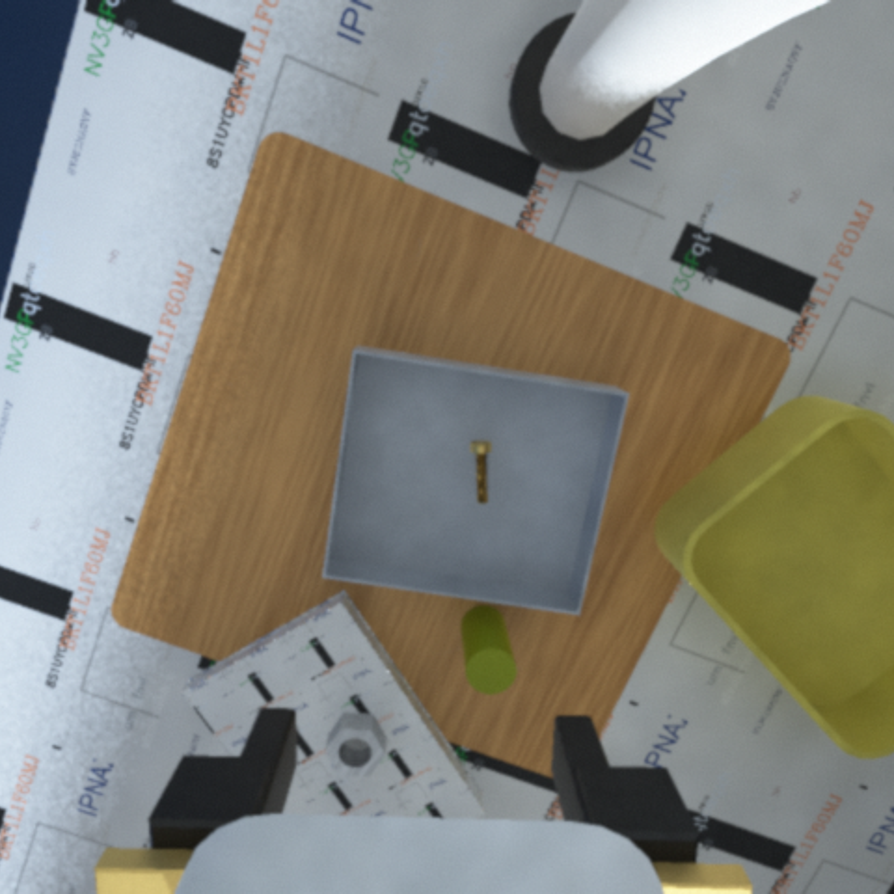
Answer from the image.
Measured at the fingertips, my distance to the surface at <682, 146> is 425mm.
Pointing the fingers straight at the nut seen at <352, 757> calls for a shift of 57mm to the left and 223mm down.
Measured against the claw, the cylinder seen at <487, 650> lies right.
